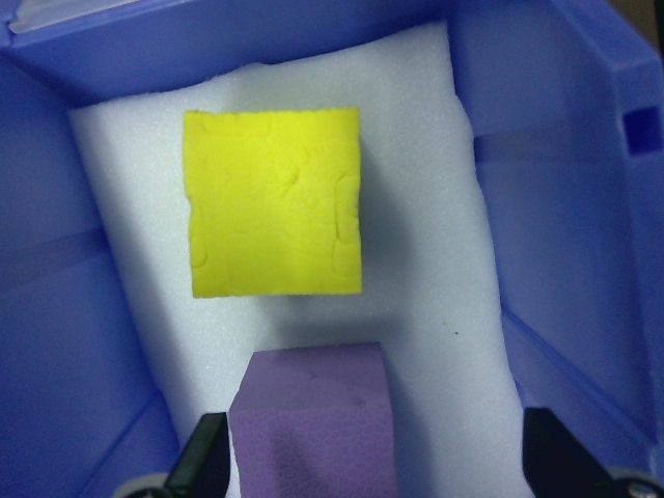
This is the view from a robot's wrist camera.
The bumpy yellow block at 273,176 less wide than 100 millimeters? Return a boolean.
true
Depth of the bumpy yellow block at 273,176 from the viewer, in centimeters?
The depth is 15.7 centimeters.
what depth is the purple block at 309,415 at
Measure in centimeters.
About 17.5 centimeters from the camera.
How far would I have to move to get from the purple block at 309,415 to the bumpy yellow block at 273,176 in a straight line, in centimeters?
8.7 centimeters
